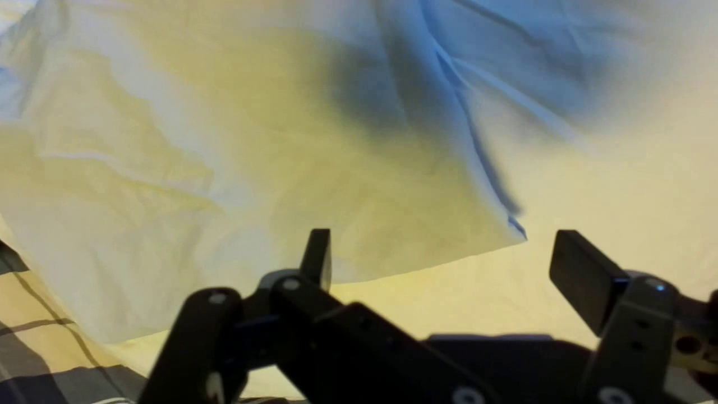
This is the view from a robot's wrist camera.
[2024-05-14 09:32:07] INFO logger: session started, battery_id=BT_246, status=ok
Input: How much is the distance from the spot located at column 269, row 169 to point column 152, row 205 (centimeters)? Number only.
Output: 9.6
Input: What is the depth value of point column 152, row 205 (centimeters)? Number only.
Output: 29.1
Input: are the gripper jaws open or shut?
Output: Open, wide apart
Input: Point column 428, row 72 or the spot located at column 269, row 169: which one is nearer the camera?
Output: point column 428, row 72
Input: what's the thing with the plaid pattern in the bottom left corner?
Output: It's a piece of checked fabric, maybe bedding.
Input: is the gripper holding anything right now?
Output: No, there's nothing between its jaws.
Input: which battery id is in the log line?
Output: BT_246
